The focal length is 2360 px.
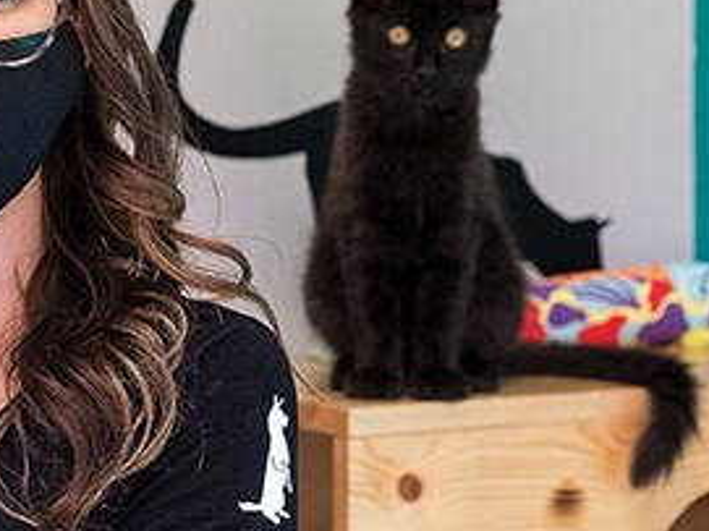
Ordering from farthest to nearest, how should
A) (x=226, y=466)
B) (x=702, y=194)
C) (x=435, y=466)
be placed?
(x=702, y=194)
(x=435, y=466)
(x=226, y=466)

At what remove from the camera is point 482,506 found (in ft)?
6.45

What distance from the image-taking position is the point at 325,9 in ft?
7.55

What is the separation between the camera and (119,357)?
1.33 m

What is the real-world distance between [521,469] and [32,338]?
72 cm

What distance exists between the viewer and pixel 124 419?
1308 millimetres

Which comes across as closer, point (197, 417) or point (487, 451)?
point (197, 417)

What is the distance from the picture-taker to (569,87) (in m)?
2.45

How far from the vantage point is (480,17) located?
2.06 metres

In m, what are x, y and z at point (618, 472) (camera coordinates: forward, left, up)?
(2.04, -0.23, -0.18)

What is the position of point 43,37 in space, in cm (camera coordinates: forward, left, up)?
(136, 18, 13)

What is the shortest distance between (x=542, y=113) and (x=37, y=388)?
1190 millimetres

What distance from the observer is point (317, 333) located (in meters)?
2.12

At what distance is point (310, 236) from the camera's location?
2286 mm

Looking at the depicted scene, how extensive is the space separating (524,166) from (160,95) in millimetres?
1010

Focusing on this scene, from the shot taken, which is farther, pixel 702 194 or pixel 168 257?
pixel 702 194

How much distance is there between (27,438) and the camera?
1316mm

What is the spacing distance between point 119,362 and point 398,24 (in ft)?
2.53

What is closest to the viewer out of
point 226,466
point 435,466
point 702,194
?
point 226,466

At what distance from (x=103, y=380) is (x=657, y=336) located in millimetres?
1109

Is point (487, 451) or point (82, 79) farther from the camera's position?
point (487, 451)

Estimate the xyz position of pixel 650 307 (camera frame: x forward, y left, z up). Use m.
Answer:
(2.32, -0.29, -0.04)

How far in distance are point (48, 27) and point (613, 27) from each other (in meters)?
1.21
